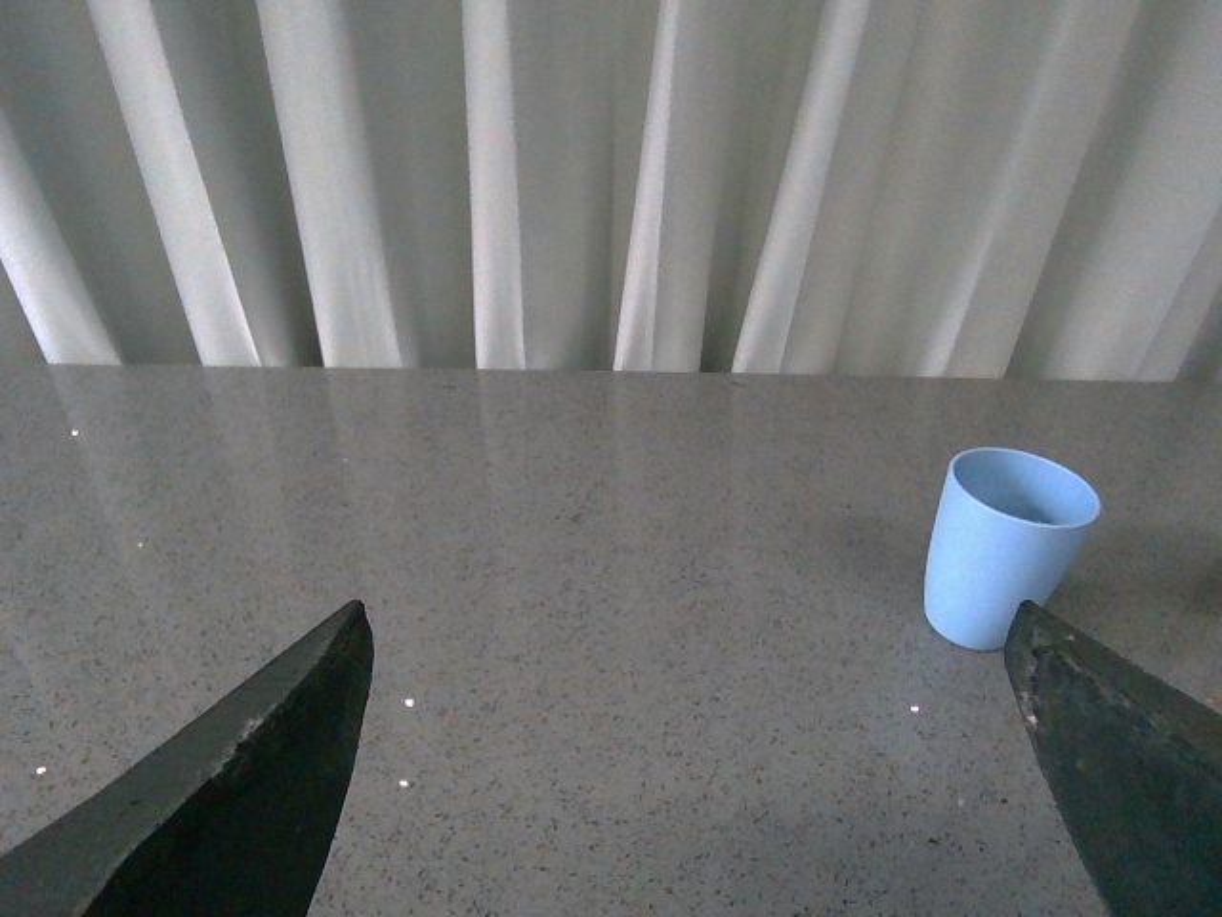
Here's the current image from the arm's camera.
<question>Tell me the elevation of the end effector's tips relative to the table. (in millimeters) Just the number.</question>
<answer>247</answer>
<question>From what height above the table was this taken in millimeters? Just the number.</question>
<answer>319</answer>
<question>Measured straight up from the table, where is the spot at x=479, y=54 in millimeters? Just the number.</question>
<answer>278</answer>
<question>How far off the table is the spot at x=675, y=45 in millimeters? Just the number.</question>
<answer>289</answer>
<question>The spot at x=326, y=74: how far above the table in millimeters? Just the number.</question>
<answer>263</answer>
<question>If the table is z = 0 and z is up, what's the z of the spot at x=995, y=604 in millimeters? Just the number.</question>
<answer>42</answer>
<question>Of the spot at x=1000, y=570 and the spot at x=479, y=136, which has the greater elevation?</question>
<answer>spot at x=479, y=136</answer>
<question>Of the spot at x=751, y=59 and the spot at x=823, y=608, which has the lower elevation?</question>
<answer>spot at x=823, y=608</answer>
